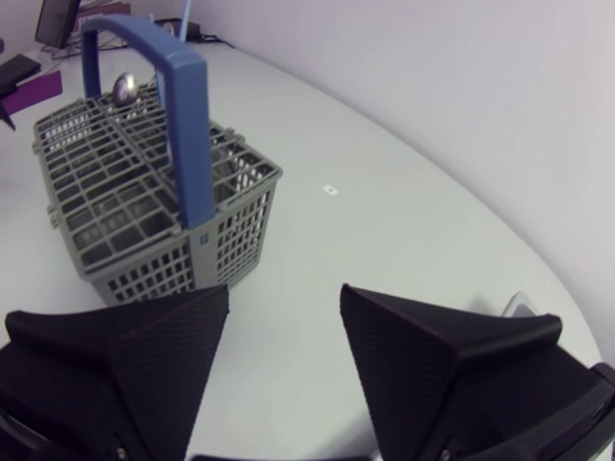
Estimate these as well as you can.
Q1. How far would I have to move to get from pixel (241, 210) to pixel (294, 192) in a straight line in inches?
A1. 7.7

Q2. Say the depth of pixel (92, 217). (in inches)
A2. 5.3

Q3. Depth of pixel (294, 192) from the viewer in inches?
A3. 14.7

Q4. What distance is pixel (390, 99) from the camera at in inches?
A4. 21.6

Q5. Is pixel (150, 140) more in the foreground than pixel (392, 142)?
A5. Yes

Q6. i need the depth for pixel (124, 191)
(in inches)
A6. 6.0

